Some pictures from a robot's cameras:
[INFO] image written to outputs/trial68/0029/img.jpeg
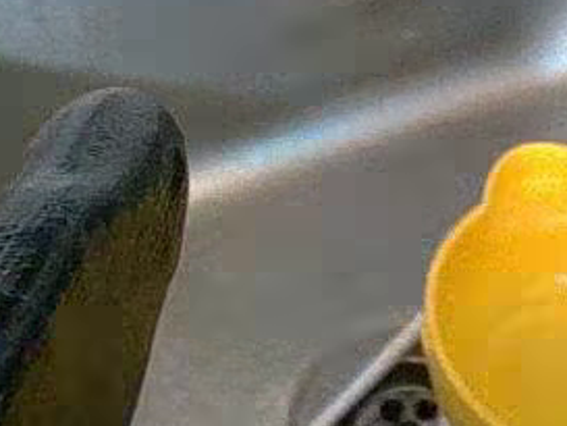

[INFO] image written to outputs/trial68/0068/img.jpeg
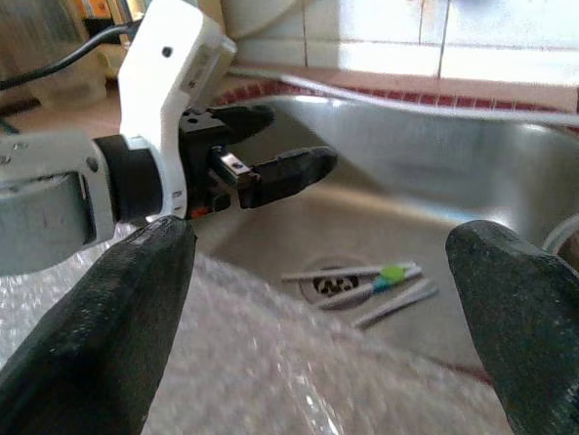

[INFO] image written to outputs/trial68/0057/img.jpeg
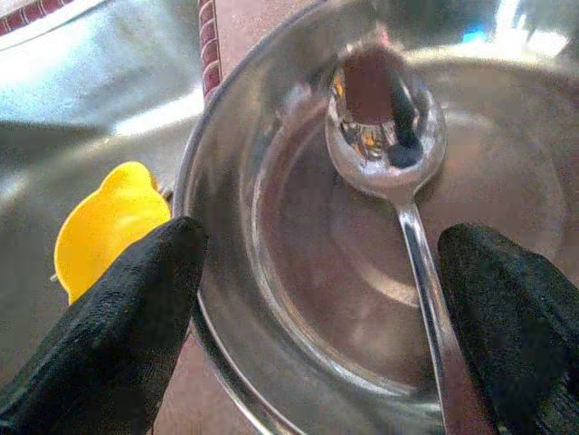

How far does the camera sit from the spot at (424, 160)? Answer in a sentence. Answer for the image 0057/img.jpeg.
The spot at (424, 160) appears at a camera distance of 0.116 m.
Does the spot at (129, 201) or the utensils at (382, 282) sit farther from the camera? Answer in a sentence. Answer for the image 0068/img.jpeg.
Comparing how far the spot at (129, 201) and the utensils at (382, 282) are from the camera, the farther is the utensils at (382, 282).
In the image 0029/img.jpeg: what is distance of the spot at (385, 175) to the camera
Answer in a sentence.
The range from the camera to the spot at (385, 175) is 0.371 m.
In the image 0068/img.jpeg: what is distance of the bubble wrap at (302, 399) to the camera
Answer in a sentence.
The bubble wrap at (302, 399) sits 0.152 m from the camera.
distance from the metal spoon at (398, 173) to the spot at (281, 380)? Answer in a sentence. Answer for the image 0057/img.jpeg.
A straight line from the metal spoon at (398, 173) to the spot at (281, 380) would be 0.071 m long.
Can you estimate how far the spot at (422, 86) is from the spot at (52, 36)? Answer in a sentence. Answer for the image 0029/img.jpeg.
Taking depth into account, the spot at (52, 36) and the spot at (422, 86) are 0.160 m apart.
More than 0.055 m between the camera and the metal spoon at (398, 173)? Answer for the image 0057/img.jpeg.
yes
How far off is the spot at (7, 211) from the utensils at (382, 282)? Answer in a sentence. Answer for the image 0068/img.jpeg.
As the crow flies, the utensils at (382, 282) to the spot at (7, 211) is 0.349 m.
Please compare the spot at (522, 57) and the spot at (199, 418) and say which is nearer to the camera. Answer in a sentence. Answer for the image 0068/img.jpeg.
Between the spot at (199, 418) and the spot at (522, 57), the nearer to the camera turns out to be the spot at (199, 418).
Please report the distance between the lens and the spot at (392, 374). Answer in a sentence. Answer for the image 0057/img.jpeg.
From the lens, the spot at (392, 374) is about 0.105 m away.
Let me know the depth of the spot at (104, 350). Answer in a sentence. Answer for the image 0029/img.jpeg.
From the lens, the spot at (104, 350) is about 0.080 m away.
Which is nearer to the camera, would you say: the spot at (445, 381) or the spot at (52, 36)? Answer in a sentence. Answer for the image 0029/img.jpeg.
Between the spot at (52, 36) and the spot at (445, 381), the nearer to the camera turns out to be the spot at (445, 381).
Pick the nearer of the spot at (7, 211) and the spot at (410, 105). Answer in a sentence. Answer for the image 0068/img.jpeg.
Of the spot at (7, 211) and the spot at (410, 105), the shallower in depth is the spot at (7, 211).
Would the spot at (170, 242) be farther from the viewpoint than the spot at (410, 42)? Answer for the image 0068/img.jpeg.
no
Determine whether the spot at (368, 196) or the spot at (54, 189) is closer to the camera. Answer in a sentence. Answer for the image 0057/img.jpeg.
Out of the spot at (368, 196) and the spot at (54, 189), closest to the camera is the spot at (368, 196).
